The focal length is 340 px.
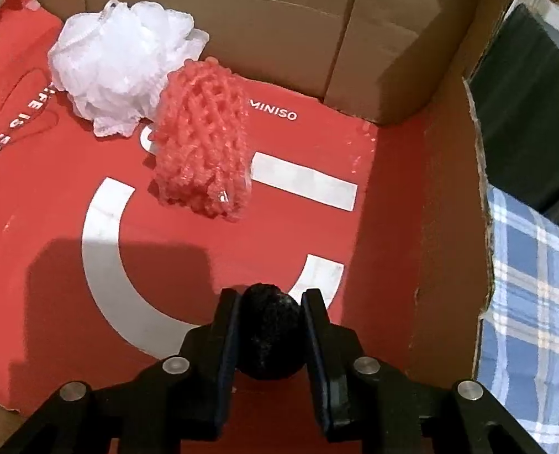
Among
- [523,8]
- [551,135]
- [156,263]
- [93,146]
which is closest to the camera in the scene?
[156,263]

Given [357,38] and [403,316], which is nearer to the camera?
[403,316]

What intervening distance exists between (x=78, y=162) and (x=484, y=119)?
3.272 ft

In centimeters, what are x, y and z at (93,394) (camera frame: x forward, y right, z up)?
(6.7, -4.5, -4.2)

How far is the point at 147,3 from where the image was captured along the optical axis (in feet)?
0.522

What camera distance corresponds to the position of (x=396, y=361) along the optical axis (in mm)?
122

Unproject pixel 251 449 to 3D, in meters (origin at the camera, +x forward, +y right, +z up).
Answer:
(0.121, -0.011, -0.093)

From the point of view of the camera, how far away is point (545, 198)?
486 mm

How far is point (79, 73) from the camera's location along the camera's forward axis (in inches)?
6.01

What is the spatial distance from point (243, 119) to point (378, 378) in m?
0.127

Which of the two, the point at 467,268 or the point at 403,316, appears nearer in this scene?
the point at 467,268

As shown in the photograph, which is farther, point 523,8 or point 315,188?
point 523,8

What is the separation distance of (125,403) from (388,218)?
0.506 ft

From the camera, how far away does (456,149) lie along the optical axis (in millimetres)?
142

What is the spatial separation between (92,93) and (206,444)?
0.187 meters

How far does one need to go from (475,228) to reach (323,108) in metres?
0.153

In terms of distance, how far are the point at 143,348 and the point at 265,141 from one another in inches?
5.47

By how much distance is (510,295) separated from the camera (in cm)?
18.3

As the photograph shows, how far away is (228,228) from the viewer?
0.173 m

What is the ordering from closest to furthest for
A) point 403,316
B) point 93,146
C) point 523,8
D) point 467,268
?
point 467,268, point 403,316, point 93,146, point 523,8

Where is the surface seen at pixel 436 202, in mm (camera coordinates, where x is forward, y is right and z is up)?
(146, 73, 11)

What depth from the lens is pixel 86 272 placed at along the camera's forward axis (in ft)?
0.477

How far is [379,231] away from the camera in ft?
0.586
